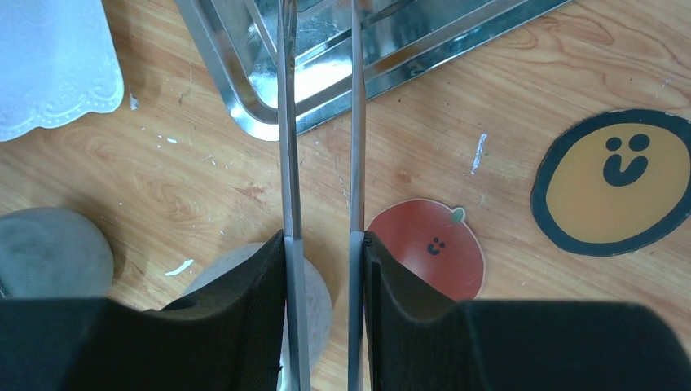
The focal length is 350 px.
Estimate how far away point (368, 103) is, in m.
0.225
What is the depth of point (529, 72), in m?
0.199
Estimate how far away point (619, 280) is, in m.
0.214
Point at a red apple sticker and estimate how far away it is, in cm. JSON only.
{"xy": [420, 228], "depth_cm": 23.5}
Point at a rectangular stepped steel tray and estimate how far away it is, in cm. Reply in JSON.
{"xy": [418, 32], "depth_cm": 20.7}
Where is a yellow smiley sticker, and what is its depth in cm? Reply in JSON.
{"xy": [610, 199], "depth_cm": 20.4}
